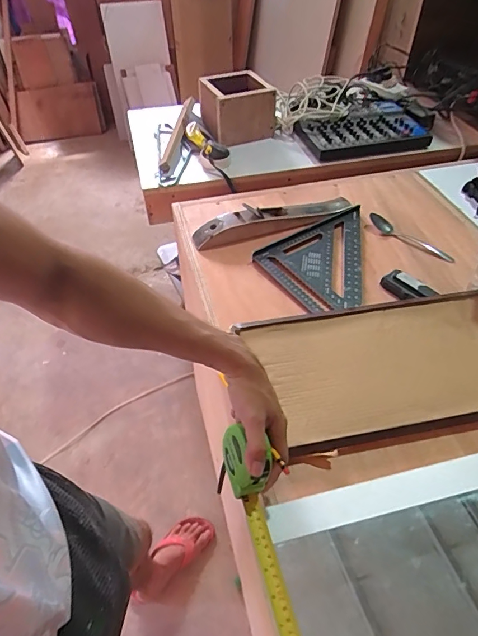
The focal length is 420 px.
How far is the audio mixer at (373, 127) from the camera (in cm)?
121.1
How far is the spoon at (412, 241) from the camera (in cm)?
89.3
